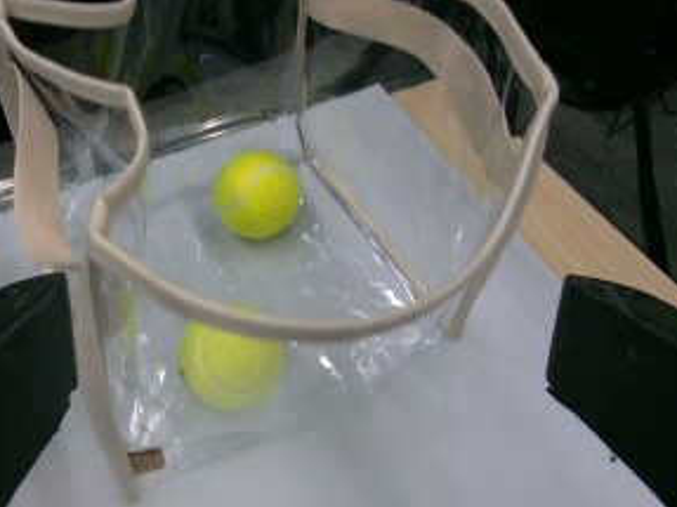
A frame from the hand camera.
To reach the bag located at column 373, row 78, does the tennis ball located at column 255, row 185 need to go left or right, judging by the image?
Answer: right
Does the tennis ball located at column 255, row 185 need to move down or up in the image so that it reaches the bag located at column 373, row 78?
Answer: up
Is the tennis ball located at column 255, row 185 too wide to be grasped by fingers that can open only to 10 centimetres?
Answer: no
